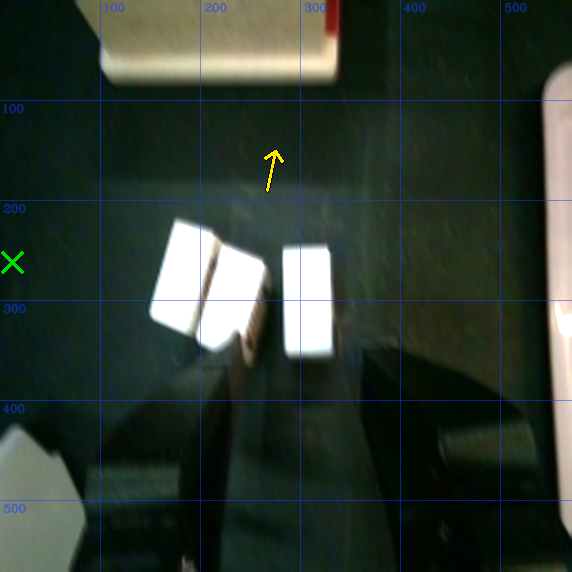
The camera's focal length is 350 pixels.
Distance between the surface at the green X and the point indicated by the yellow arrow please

About 0.157 metres.

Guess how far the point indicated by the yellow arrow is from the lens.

About 0.189 metres.

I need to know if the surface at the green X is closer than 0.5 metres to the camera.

Yes.

